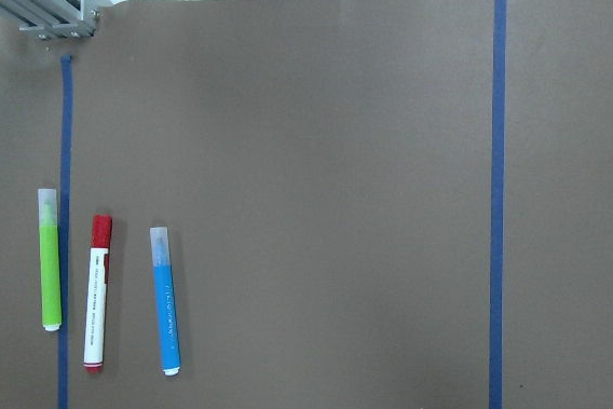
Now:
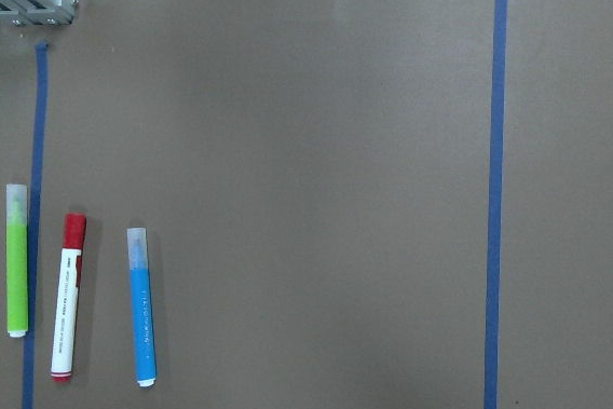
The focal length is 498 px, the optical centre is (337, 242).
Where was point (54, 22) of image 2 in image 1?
[77, 35]
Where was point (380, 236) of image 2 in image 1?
[387, 230]
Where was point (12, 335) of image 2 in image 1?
[47, 328]
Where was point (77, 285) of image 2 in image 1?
[105, 281]
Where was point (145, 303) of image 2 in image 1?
[168, 297]
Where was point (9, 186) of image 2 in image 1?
[40, 190]
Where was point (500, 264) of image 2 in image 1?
[503, 255]
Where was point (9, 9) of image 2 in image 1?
[35, 24]
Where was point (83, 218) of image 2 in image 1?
[109, 219]
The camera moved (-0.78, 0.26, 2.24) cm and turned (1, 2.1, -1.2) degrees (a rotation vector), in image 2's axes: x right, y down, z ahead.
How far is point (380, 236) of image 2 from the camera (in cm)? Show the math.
Same point in image 1: (387, 230)
Lens distortion: small
Corrected for the turn = (387, 230) rotated by (-1, -2.1, 1.2) degrees = (369, 240)
Parallax in x = 369 - 380 = -11 px
Pixels from centre = 369 - 337 = 32 px
Depth = (focal length * move right - pixels from centre * move ahead) / parallax = (498 * (-0.78) - 32 * 2.24) / (-11) = (-388.44 - 71.68) / (-11) = -460.12 / (-11) = 41.8 cm
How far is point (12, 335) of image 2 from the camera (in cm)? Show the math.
Same point in image 1: (47, 328)
Lens distortion: small
Corrected for the turn = (47, 328) rotated by (-1, -2.1, 1.2) degrees = (19, 333)
Parallax in x = 19 - 12 = 7 px, too small to triangulate
Depth ≈ 43.0 cm
